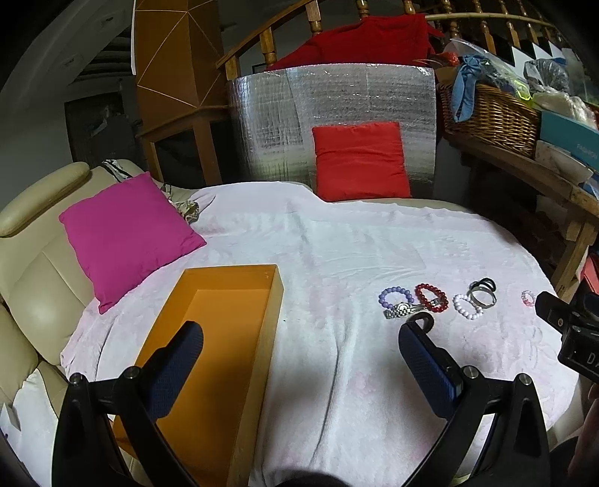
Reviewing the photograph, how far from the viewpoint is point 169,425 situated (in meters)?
0.230

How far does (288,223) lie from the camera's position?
0.677 m

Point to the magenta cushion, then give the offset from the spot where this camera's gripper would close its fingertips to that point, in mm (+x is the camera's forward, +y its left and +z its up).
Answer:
(127, 232), offset (390, 487, 103)

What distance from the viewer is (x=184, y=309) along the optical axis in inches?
16.09

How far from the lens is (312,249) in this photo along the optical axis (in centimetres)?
54.9

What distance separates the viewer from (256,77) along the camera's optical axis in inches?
33.59

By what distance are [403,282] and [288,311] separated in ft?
0.739

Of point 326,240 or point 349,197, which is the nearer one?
point 326,240

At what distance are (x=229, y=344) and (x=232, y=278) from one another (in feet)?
0.435

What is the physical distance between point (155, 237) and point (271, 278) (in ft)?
1.342

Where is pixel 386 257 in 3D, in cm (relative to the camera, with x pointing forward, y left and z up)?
(48.1, -19.2, -0.2)

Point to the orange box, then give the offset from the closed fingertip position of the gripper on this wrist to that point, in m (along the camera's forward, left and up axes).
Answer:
(210, 360), offset (0.190, 0.141, -0.130)

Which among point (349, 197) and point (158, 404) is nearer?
point (158, 404)

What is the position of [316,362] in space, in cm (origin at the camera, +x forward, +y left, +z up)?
(30.8, -2.6, -15.3)

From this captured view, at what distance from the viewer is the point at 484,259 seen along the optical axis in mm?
424

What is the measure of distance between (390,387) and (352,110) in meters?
1.085

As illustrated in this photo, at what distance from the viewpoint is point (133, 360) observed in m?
0.331

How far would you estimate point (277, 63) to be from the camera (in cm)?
81.0

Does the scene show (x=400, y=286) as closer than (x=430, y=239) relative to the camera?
Yes
